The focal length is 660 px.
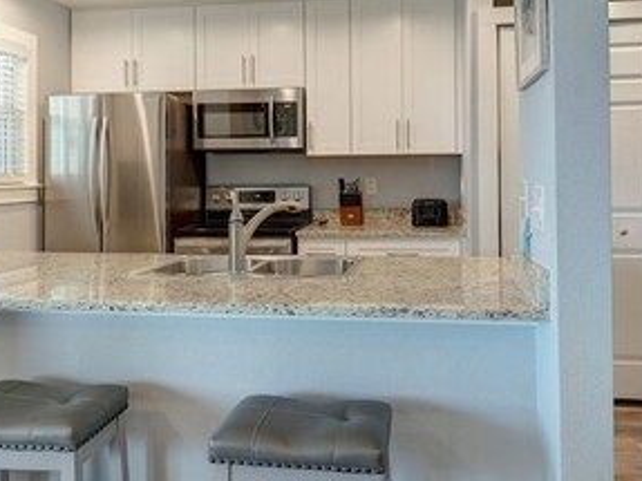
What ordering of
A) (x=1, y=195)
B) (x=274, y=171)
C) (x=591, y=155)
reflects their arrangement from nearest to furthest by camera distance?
(x=591, y=155), (x=1, y=195), (x=274, y=171)

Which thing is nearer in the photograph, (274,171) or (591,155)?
(591,155)

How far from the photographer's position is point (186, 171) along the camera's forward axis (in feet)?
13.3

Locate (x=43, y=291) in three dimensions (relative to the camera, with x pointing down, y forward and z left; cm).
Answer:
(14, 190, 78)

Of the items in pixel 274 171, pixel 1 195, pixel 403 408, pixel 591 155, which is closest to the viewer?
pixel 591 155

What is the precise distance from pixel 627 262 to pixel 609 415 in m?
2.03

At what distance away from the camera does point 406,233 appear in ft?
11.8

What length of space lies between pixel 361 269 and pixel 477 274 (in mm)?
379

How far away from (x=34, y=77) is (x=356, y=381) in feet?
9.42

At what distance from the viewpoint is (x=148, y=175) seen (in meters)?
3.76

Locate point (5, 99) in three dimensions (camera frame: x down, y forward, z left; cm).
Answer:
(-79, 364, 175)

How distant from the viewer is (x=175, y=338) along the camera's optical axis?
1.99 meters

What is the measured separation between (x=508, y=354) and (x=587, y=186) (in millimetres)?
551

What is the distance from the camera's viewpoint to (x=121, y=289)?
6.29 feet

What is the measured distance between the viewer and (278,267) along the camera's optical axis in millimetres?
2703

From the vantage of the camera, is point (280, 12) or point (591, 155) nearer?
point (591, 155)

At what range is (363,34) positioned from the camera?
12.6 ft

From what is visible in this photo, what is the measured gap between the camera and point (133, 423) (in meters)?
2.05

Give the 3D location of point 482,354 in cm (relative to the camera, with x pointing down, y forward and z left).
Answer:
(30, 185, -44)

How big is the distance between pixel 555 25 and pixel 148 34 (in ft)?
10.2

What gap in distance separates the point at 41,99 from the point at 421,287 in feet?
9.51

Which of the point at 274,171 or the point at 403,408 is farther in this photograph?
the point at 274,171

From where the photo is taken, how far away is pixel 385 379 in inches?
74.9
